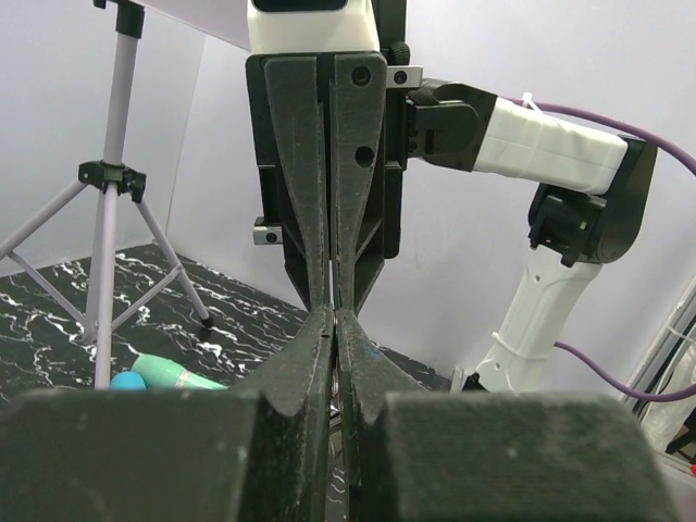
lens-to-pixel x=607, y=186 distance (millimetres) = 403
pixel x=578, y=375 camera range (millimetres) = 799
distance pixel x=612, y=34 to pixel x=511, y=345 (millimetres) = 533
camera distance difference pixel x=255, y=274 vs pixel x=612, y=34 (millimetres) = 310
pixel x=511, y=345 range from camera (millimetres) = 498
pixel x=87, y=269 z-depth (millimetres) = 795
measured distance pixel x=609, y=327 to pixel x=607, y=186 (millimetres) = 468
